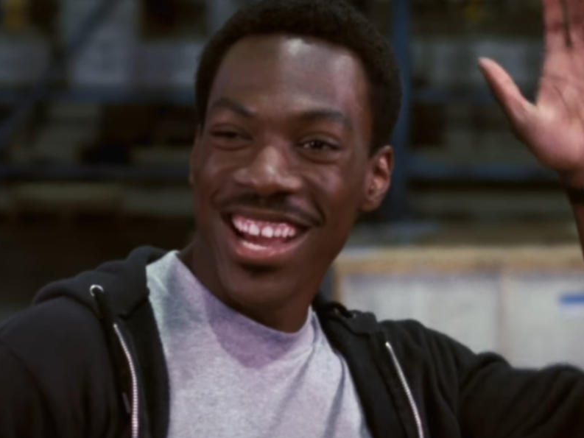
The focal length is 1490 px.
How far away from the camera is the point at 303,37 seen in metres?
2.11

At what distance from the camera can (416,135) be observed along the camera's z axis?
1132 cm

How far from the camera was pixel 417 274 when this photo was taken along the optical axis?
18.1 ft

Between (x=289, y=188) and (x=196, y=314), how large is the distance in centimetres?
22

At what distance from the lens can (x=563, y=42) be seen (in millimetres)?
2084

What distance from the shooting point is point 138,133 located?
11.9 meters

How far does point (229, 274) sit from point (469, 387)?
467 millimetres

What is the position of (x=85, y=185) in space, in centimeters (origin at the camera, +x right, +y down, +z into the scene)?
(-165, -26, 1181)

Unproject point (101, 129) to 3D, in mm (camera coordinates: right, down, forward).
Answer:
(-1516, -717, 11846)

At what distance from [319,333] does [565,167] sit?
46 cm

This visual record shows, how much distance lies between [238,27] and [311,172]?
24cm

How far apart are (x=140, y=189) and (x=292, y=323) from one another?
1047cm

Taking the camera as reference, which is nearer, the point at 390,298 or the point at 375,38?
the point at 375,38

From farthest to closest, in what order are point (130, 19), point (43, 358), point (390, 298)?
point (130, 19)
point (390, 298)
point (43, 358)

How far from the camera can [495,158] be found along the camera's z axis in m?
10.8

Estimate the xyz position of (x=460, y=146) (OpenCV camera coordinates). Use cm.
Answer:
(124, -53, 1093)

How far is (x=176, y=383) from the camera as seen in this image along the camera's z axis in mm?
1997

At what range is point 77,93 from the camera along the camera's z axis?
35.6ft

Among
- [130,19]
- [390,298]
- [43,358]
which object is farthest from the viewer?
[130,19]

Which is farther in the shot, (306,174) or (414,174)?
(414,174)

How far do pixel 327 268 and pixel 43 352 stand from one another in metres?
0.51

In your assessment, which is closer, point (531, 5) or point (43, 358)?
point (43, 358)

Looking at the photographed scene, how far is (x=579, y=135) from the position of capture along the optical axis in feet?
6.63
